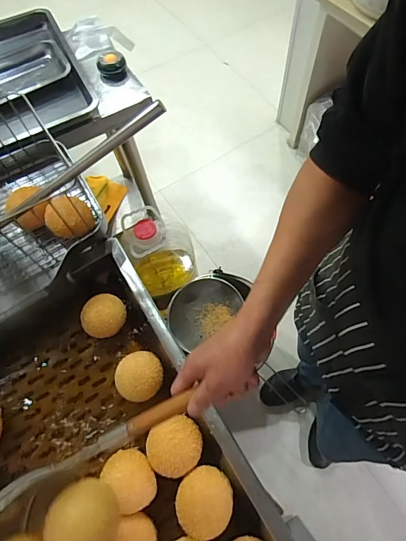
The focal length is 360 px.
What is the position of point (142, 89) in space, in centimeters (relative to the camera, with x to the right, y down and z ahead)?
(-15.1, -47.6, 87.8)

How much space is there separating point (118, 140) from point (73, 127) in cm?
37.8

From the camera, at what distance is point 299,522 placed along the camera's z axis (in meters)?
1.173

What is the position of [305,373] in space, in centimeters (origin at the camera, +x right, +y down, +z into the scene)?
(34.7, 31.8, 124.6)

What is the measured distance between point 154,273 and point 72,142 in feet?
2.324

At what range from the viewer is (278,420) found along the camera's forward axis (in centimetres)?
128.8

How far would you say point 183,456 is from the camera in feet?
2.008

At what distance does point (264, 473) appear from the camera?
124.2cm

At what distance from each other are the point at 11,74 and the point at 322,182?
92.7 centimetres

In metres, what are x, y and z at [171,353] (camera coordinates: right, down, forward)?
(-0.051, 0.135, 0.679)

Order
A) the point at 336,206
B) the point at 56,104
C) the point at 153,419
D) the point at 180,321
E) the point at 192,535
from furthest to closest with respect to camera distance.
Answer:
1. the point at 180,321
2. the point at 56,104
3. the point at 192,535
4. the point at 153,419
5. the point at 336,206

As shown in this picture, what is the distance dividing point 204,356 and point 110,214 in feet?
3.630

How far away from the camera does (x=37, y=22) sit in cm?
94.8

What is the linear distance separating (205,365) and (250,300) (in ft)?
0.283

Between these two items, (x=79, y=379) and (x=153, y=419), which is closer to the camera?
(x=153, y=419)

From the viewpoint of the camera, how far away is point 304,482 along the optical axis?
48.14 inches

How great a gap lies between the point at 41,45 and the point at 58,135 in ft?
1.041

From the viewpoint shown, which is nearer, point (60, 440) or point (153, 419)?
point (153, 419)

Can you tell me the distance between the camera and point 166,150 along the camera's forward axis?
1700 millimetres

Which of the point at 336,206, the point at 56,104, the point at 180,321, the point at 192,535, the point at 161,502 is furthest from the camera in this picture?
the point at 180,321

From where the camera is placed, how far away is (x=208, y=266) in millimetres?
1521

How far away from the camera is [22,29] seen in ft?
3.155

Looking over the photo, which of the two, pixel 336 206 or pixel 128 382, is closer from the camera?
pixel 336 206
